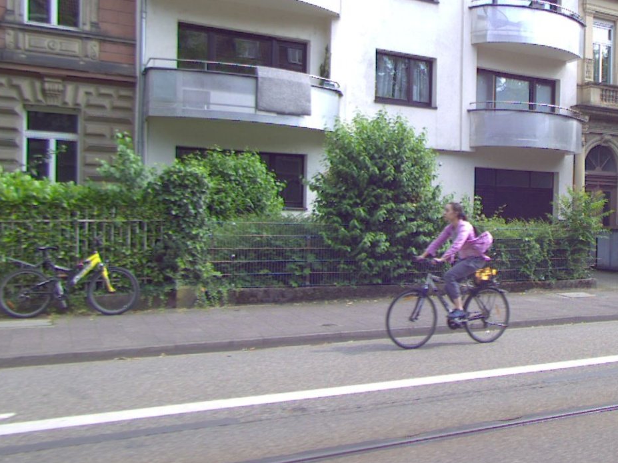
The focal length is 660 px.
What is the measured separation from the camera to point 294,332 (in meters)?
8.40

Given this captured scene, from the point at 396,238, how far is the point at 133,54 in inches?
307

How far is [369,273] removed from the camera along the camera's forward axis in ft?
38.6

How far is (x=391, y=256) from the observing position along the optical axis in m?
11.8

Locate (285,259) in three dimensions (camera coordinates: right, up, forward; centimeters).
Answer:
(-36, -45, 1130)

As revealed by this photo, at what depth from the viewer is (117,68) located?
51.7ft

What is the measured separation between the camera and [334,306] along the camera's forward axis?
10.5 metres

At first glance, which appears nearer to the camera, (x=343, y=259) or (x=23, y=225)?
(x=23, y=225)

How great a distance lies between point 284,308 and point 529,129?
11.2m

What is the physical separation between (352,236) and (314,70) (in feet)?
22.9

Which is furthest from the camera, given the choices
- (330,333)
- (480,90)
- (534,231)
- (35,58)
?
(480,90)

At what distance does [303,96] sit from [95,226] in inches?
276

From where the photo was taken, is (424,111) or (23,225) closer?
(23,225)

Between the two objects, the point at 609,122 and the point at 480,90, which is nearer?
the point at 480,90

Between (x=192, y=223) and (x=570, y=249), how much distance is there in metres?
7.85

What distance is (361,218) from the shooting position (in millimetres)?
11676

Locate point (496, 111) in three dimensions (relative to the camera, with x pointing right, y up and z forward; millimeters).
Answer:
(5317, 3298, 18078)

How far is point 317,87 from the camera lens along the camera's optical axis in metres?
16.3

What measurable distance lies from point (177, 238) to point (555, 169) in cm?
1386

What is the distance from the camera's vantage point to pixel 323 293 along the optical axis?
37.4 ft

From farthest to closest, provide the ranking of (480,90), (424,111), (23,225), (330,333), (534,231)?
(480,90)
(424,111)
(534,231)
(23,225)
(330,333)

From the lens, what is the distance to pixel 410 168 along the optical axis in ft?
38.2

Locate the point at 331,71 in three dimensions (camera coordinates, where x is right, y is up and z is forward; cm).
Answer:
(61, 397, 1710)
